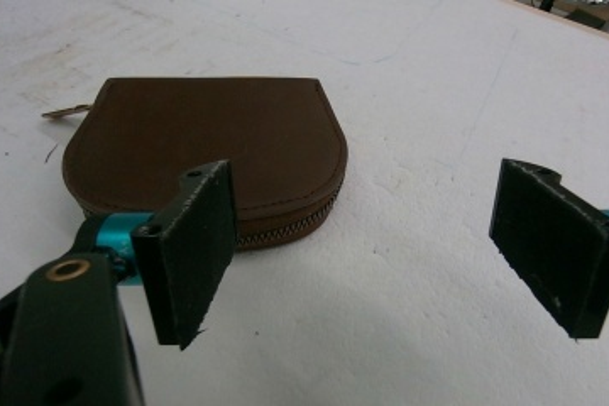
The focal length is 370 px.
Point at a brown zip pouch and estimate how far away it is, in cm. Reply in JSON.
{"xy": [164, 126], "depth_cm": 14.6}
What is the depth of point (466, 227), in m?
0.170
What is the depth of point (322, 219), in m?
0.153
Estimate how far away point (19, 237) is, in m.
0.138
